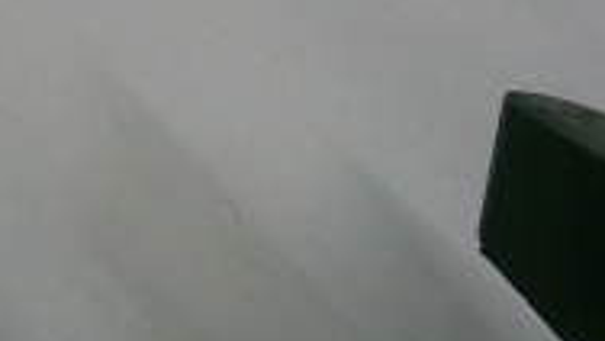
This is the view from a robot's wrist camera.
Need depth of the spot at (448,310) from the camera.
a) 21.0 cm b) 35.9 cm c) 12.3 cm
Answer:
c) 12.3 cm
What's the depth to the spot at (120,91)?
a) 13.7 cm b) 7.5 cm c) 45.0 cm d) 24.8 cm
Answer:
a) 13.7 cm
I'm wondering how far the spot at (259,313) is from the spot at (558,258).
a) 5.1 cm b) 9.0 cm
Answer:
a) 5.1 cm
what depth is the spot at (407,114) at
a) 13.6 cm b) 23.1 cm
Answer:
a) 13.6 cm
Checking: how far is the spot at (259,313) from my camera right now?
a) 2.6 cm b) 12.2 cm c) 5.6 cm
Answer:
b) 12.2 cm
Out of the spot at (156,239) and the spot at (558,258), which one is the farther away?
a) the spot at (558,258) b) the spot at (156,239)
Answer:
b) the spot at (156,239)
Can you estimate how far the spot at (407,114) is from the spot at (120,91)?
a) 3.4 cm b) 5.5 cm
Answer:
b) 5.5 cm
